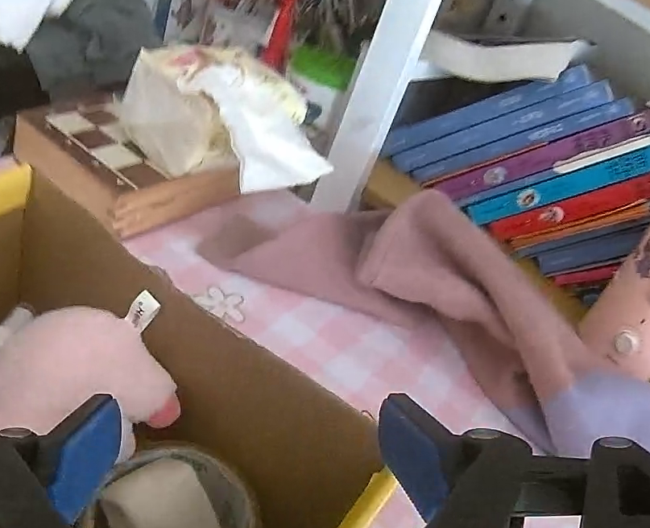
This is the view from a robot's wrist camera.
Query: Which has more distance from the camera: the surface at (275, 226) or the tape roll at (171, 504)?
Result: the surface at (275, 226)
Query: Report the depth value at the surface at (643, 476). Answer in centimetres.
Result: 7.7 cm
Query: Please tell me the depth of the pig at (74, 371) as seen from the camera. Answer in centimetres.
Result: 22.8 cm
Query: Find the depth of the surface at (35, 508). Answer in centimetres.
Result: 6.7 cm
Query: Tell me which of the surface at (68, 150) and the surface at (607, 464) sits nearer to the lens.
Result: the surface at (607, 464)
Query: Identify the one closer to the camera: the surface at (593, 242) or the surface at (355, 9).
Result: the surface at (593, 242)
